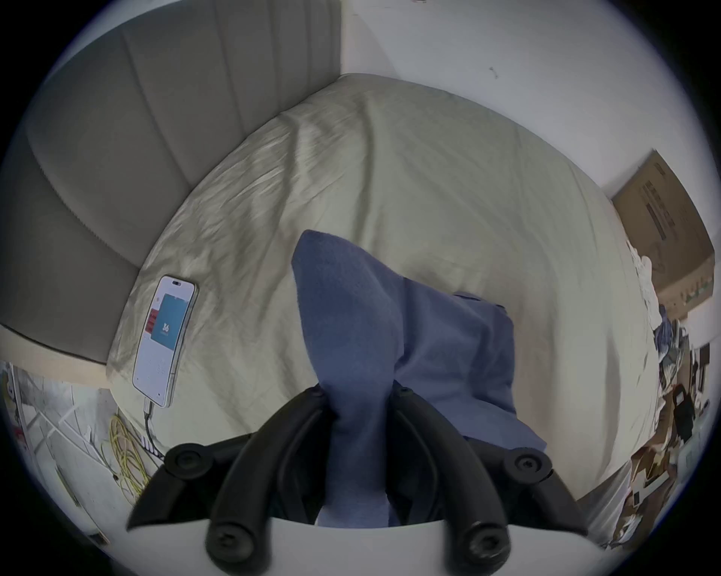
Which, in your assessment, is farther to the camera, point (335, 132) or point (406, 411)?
point (335, 132)

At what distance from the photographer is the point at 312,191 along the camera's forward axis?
27.0 centimetres

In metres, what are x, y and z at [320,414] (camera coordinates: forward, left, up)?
(0.080, 0.017, -0.054)

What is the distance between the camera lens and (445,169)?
315 millimetres

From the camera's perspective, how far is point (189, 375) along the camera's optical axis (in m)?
0.168

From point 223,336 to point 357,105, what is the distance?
1.858 ft

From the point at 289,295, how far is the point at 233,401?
125mm

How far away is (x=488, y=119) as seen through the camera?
475mm

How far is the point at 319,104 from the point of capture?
0.410 m

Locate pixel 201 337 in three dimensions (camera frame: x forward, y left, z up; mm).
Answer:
(186, 173, -53)

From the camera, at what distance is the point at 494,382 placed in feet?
0.609

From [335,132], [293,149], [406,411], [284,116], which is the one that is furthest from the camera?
[284,116]

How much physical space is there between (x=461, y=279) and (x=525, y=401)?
175mm

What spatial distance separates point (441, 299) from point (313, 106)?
55.2 centimetres

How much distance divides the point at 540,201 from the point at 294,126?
0.541m

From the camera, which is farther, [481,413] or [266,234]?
[266,234]

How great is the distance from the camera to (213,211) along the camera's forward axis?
0.251 meters

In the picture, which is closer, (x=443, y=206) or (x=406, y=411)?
(x=406, y=411)

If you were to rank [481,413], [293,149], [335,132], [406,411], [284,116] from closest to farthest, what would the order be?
[406,411], [481,413], [293,149], [335,132], [284,116]

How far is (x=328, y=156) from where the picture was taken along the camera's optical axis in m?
0.303

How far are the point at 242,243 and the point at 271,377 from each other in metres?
0.162

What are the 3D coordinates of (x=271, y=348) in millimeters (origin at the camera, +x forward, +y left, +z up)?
(191, 87, -58)

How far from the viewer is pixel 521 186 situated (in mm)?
331
